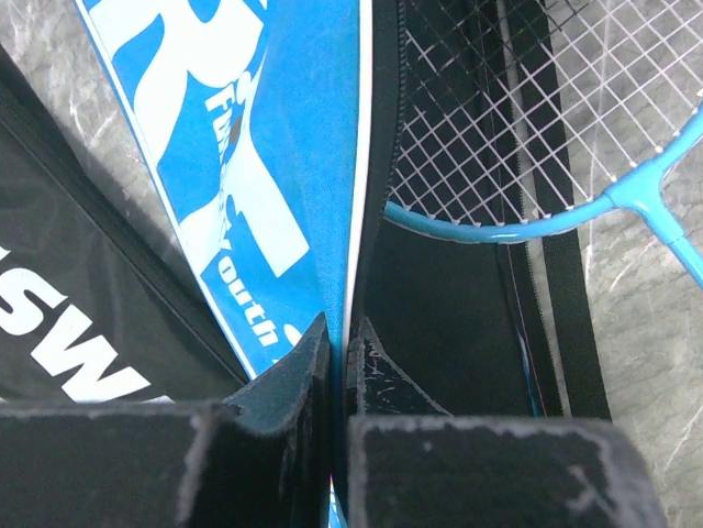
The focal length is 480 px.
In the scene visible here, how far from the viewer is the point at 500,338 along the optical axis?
26.8 cm

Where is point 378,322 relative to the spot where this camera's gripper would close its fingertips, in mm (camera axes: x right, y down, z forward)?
(17, 15, 123)

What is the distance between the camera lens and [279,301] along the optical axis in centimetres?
19.2

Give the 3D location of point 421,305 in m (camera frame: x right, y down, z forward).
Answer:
(0.040, 0.023, 0.269)

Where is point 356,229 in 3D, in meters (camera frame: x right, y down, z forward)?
(0.001, -0.008, 0.108)

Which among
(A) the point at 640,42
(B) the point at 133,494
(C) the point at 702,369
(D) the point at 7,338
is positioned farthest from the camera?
(D) the point at 7,338

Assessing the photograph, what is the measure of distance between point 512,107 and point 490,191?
45 millimetres

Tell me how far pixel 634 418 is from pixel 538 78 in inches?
7.76

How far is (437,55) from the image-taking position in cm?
24.7

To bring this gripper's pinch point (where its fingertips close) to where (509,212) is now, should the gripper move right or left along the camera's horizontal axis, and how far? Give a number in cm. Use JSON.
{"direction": "right", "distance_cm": 8.7}

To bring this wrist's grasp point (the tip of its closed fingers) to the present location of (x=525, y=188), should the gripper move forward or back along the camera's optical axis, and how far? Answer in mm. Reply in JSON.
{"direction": "forward", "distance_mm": 103}

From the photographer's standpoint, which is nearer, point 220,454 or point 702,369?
point 220,454

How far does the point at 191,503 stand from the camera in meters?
0.03

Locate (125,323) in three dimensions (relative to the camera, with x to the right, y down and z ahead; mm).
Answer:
(-130, 35, 277)

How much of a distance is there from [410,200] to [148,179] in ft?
0.51

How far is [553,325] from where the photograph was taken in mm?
263

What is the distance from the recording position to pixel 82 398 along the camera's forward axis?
28.8cm

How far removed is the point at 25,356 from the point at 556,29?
35.7 cm

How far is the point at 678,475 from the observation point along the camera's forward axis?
10.49 inches

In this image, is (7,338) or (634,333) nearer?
(634,333)

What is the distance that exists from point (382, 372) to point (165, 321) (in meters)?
0.21

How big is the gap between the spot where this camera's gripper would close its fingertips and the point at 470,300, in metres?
0.14

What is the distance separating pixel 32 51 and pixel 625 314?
1.216 ft

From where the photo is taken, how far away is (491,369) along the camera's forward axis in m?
0.27

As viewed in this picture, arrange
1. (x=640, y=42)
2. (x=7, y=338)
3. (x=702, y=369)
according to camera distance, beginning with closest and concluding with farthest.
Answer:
(x=640, y=42) → (x=702, y=369) → (x=7, y=338)

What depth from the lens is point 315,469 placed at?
0.07 metres

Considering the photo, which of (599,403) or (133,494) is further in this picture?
(599,403)
